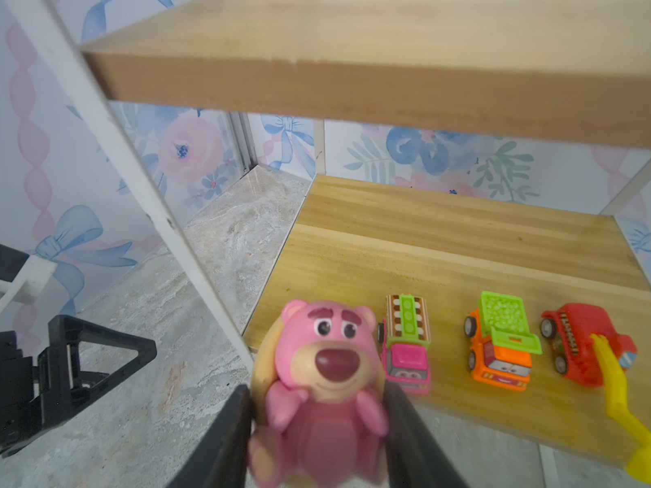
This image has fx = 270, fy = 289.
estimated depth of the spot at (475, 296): 215 mm.
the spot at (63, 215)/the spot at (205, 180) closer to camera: The spot at (63, 215).
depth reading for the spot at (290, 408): 82 mm.
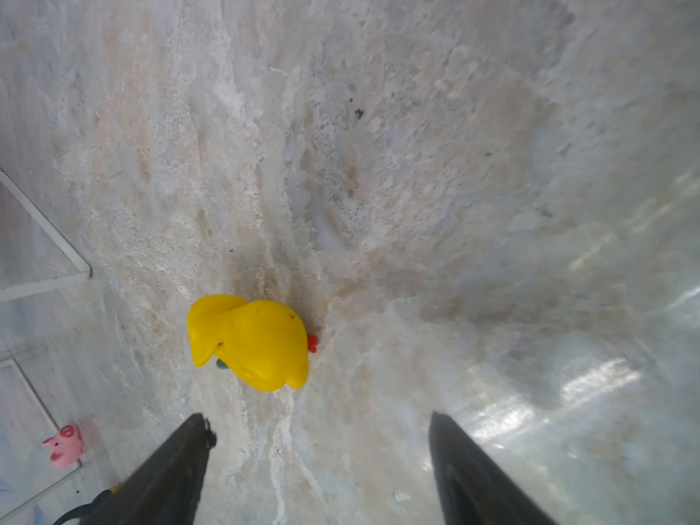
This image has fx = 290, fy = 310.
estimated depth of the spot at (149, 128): 173 mm.
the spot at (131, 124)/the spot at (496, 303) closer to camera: The spot at (496, 303).
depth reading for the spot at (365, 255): 131 mm.
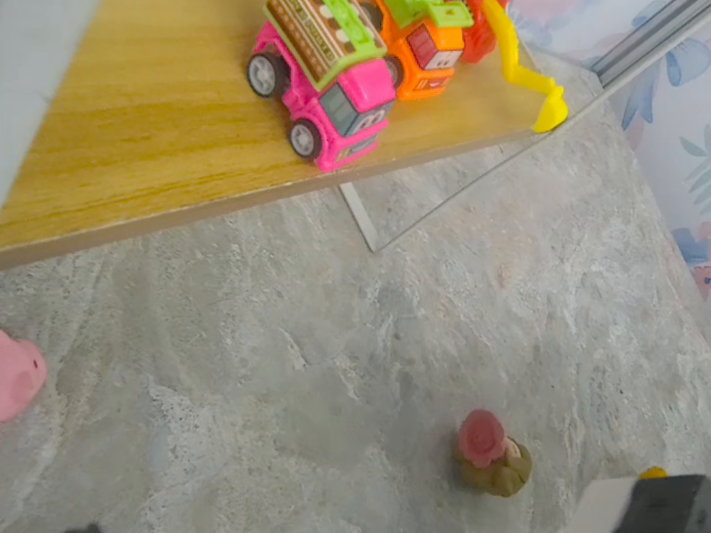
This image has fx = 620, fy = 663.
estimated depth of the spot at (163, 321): 323 mm.
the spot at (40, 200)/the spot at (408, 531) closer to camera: The spot at (40, 200).
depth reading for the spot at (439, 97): 255 mm.
